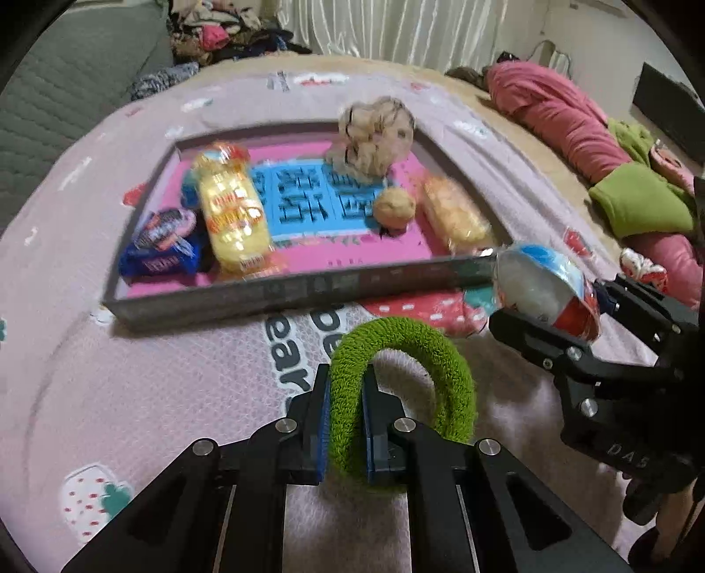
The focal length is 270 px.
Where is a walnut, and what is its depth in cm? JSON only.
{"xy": [394, 207], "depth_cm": 19.6}
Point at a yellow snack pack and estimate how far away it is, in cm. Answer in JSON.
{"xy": [231, 211], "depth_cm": 16.0}
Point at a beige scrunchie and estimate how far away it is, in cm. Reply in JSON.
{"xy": [375, 131], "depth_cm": 23.5}
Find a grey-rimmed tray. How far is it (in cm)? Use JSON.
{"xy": [286, 292], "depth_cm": 15.8}
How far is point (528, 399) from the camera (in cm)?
13.8
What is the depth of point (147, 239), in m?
0.156
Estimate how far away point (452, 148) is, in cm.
32.4
